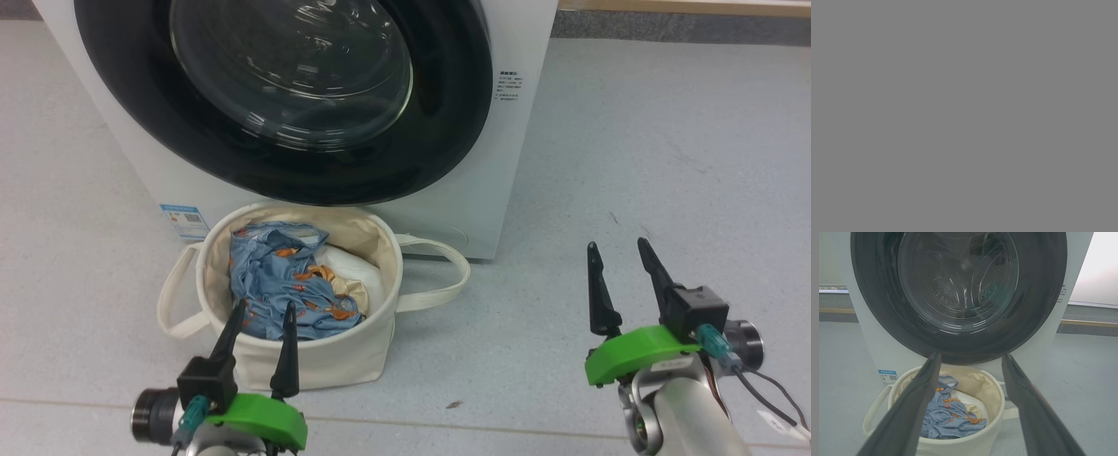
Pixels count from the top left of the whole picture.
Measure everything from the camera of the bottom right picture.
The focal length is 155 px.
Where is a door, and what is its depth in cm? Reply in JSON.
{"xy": [879, 309], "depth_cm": 39.1}
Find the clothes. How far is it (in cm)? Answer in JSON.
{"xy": [951, 419], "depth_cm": 35.1}
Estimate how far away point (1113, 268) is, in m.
1.264
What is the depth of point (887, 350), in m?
0.500
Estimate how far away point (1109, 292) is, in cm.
138.4
